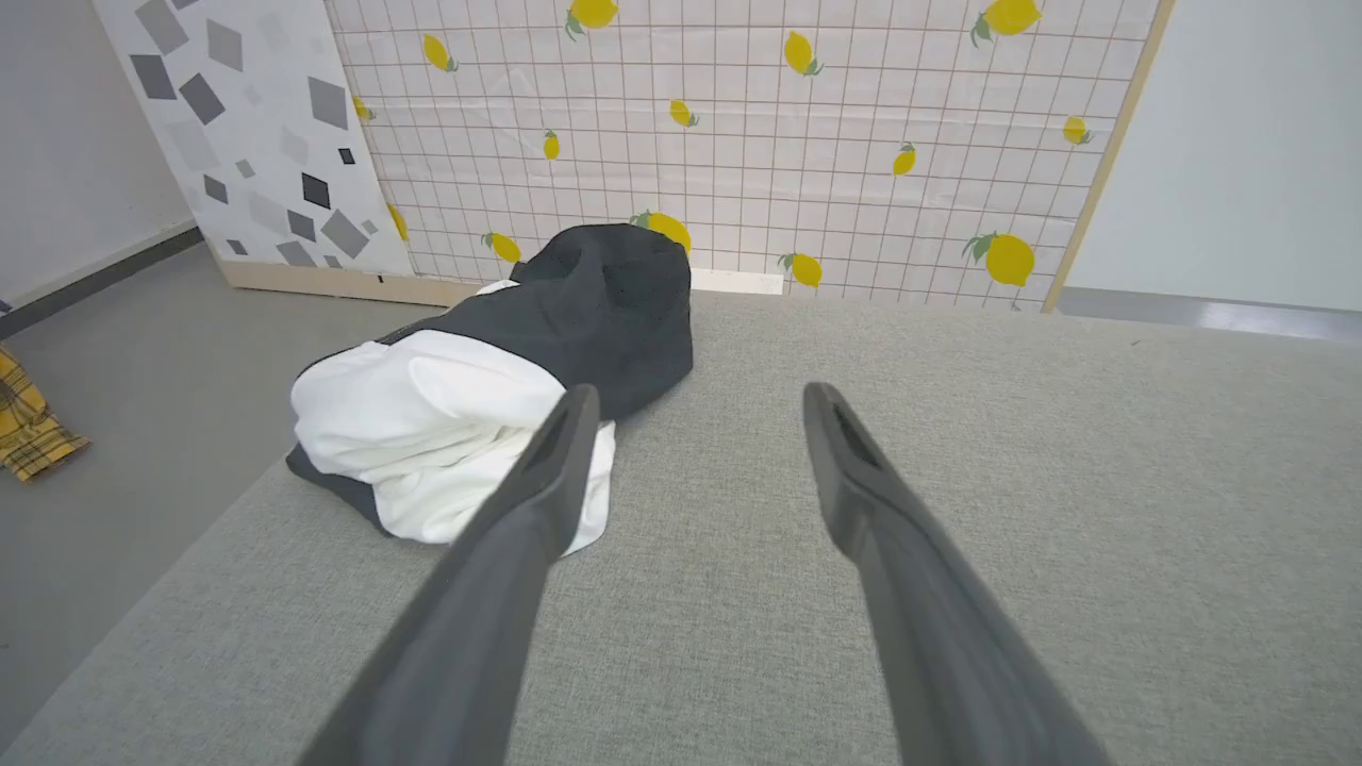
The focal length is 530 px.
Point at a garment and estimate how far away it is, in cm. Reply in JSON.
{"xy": [399, 408], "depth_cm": 23.4}
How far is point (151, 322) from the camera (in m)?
1.15
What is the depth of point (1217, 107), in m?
0.79
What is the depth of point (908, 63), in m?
0.72
